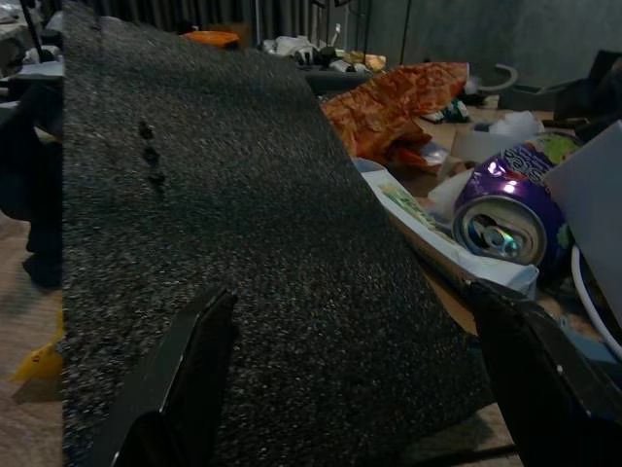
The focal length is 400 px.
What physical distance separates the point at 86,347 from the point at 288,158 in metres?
0.130

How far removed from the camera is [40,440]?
5.80 inches

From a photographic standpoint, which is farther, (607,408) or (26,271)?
(26,271)

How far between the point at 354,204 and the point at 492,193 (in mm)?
84

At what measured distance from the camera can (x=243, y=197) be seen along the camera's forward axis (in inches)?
6.60

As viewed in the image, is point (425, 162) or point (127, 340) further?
point (425, 162)

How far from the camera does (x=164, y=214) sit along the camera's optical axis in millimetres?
143

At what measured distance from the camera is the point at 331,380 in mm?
123

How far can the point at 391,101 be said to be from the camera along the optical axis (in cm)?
33.2

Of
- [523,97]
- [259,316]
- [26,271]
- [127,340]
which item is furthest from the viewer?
[523,97]

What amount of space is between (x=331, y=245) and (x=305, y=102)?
0.120 metres

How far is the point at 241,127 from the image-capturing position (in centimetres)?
20.3

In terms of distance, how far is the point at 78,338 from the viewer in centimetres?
10.0

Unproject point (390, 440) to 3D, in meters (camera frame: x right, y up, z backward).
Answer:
(0.022, -0.061, -0.118)

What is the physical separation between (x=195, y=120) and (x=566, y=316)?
21.5cm

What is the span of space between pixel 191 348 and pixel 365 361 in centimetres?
7.4

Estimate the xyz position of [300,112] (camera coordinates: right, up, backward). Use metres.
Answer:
(-0.009, 0.074, -0.238)

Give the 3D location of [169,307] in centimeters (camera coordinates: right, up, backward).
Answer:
(-4.3, -2.1, -11.7)

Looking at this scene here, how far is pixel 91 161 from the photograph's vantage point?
5.76 inches

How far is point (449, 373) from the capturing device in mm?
144

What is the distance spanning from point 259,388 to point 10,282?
0.189 m

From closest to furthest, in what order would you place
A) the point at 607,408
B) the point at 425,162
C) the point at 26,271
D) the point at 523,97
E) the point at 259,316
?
1. the point at 607,408
2. the point at 259,316
3. the point at 26,271
4. the point at 425,162
5. the point at 523,97

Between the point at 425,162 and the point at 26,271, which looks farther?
the point at 425,162
